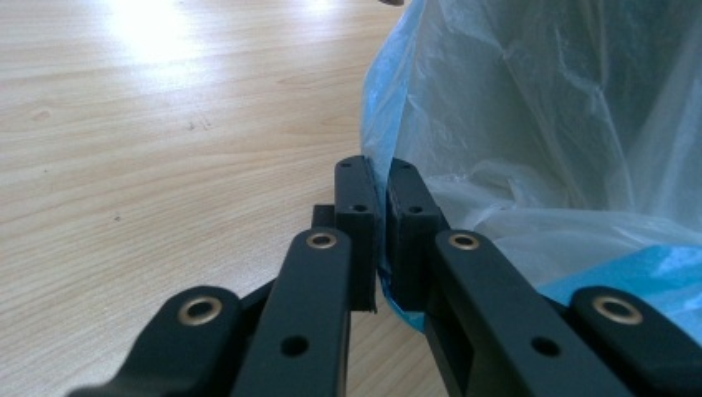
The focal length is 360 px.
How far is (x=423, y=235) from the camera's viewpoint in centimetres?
8.5

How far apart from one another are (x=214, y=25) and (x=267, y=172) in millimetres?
178

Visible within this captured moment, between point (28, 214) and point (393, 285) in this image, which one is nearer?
point (393, 285)

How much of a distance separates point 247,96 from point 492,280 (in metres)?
0.250

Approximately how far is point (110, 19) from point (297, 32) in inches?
6.13

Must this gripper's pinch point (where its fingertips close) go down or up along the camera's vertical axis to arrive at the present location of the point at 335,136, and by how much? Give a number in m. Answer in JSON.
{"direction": "up", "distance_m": 0.042}

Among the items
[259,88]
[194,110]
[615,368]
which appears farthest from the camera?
[259,88]

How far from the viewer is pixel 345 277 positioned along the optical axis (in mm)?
66

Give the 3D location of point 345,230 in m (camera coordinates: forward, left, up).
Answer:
(0.086, 0.001, -0.008)

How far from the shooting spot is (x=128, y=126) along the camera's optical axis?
0.739ft

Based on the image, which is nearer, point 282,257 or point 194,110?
point 282,257

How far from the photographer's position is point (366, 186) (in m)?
0.099

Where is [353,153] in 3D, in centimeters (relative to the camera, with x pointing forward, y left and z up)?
(26.5, -0.2, 3.4)

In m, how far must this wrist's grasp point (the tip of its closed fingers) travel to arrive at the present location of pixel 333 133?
0.171

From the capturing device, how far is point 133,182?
202 mm

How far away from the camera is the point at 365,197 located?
93mm

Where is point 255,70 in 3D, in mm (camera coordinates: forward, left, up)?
(295, 78, 106)

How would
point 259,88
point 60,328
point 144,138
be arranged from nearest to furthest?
point 60,328 < point 144,138 < point 259,88

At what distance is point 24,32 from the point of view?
0.252 m

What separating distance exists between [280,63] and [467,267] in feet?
0.940

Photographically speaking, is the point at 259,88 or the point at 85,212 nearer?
the point at 85,212

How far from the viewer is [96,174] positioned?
0.199m

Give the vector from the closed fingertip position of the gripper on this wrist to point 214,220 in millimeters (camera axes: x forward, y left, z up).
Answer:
(93, 81, -17)

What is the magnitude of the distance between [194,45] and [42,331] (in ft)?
0.764

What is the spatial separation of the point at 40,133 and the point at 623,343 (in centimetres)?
27.4

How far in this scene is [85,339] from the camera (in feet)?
0.494

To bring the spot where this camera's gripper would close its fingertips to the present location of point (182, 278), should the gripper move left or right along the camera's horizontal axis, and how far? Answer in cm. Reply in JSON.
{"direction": "left", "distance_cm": 8.7}
